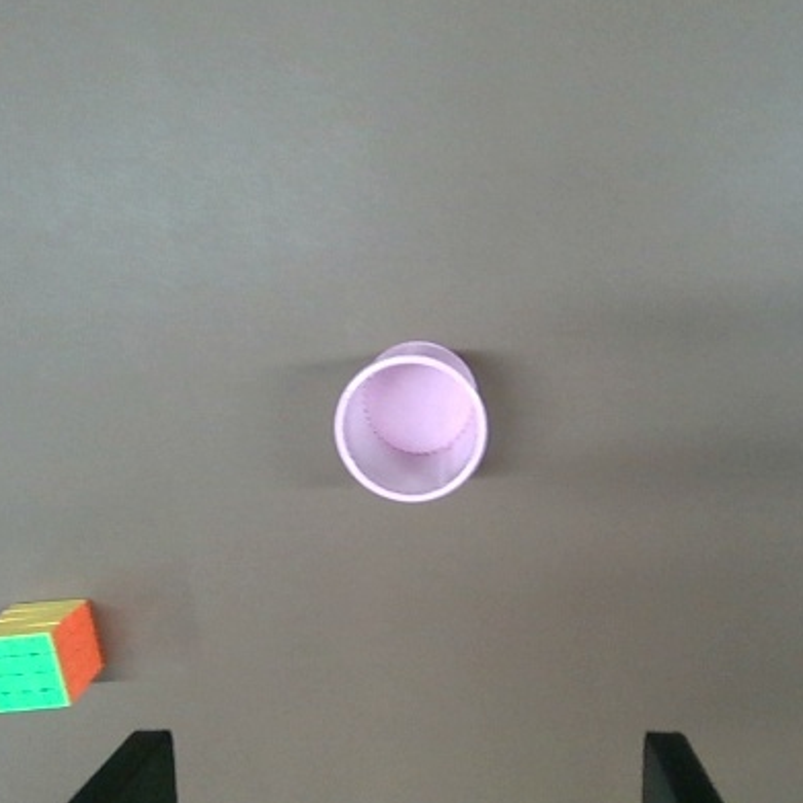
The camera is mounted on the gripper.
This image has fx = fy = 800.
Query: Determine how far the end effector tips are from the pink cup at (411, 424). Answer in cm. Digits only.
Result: 41.5
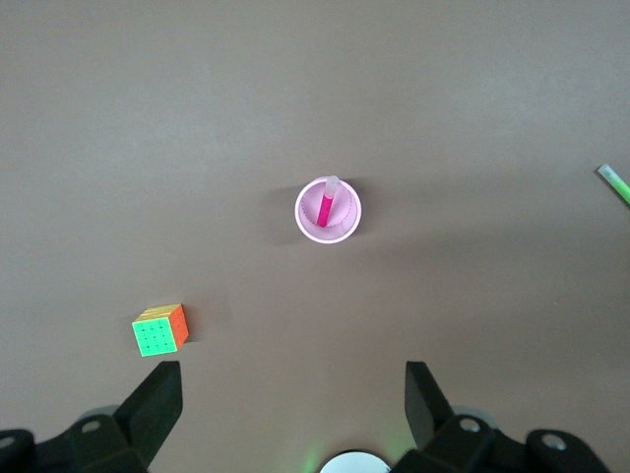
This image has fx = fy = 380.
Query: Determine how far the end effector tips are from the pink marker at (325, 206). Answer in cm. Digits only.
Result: 40.9
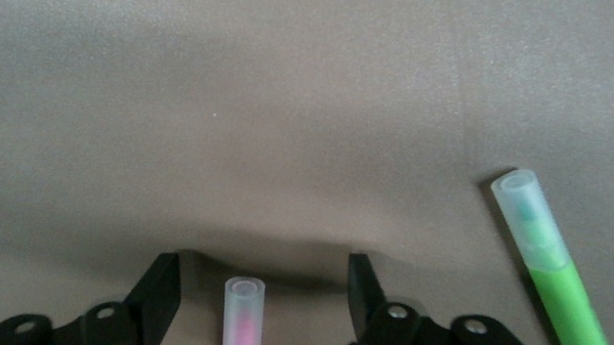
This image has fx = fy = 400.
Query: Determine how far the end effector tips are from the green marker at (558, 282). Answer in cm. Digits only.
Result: 11.3
